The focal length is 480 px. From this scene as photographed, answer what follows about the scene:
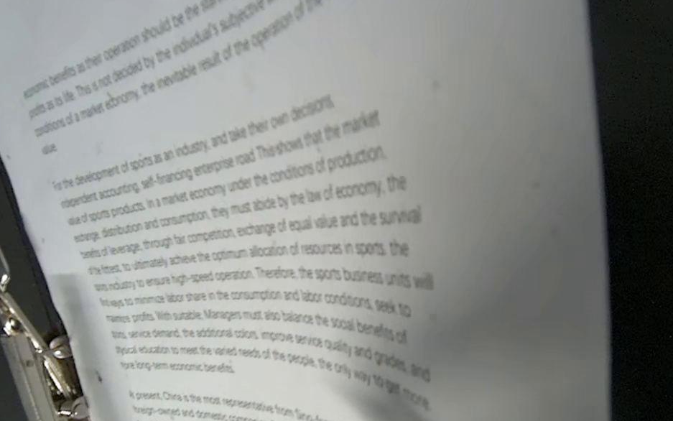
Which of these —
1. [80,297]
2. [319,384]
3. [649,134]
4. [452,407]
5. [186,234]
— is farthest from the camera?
[80,297]

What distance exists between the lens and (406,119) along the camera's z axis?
0.096 metres

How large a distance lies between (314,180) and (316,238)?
13mm

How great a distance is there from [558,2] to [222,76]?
0.253ft

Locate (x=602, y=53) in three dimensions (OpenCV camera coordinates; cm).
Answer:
(4.3, -2.4, 7.6)

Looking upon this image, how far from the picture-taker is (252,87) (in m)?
0.119

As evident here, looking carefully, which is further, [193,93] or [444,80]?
[193,93]

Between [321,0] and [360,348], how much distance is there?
7.1cm

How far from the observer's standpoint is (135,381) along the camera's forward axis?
0.595ft

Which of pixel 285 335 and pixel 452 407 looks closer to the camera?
pixel 452 407

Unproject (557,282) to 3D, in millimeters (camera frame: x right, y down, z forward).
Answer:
(42, 13, 85)

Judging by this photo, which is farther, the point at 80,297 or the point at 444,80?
the point at 80,297

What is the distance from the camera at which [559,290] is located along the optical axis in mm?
85

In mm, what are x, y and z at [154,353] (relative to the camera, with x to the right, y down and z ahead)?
(-59, 46, 170)

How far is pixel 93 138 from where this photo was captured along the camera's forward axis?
6.39 inches

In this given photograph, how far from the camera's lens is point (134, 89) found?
0.146 m

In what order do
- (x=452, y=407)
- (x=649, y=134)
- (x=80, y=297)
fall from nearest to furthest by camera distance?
(x=649, y=134) → (x=452, y=407) → (x=80, y=297)

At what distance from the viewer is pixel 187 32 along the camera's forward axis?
5.09 inches

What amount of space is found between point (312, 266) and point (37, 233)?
0.127 meters

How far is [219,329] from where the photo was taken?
14.7 cm

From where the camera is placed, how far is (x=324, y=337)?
122mm

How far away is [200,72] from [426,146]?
0.063m

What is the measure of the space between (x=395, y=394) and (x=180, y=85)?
0.294 feet
